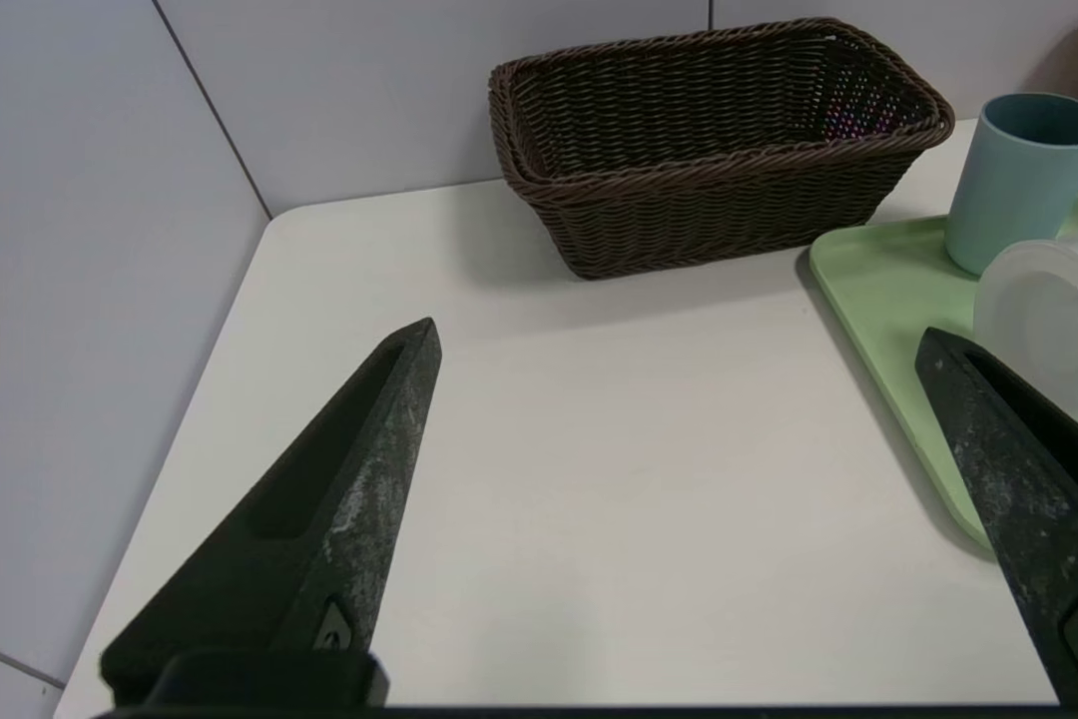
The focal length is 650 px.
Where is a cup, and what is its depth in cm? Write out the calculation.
Position in the image: (1022, 176)
Opposite edges: (967, 156), (1070, 210)
Apparent size = √((1070 − 967)² + (210 − 156)²) = 116 px
Real size ≈ 7.0 cm
Depth = focal length × real size / apparent size = 650 × 7.0 / 116 = 39.2 cm
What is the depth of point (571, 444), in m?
0.369
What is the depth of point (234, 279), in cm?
49.9
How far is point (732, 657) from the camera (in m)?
0.281
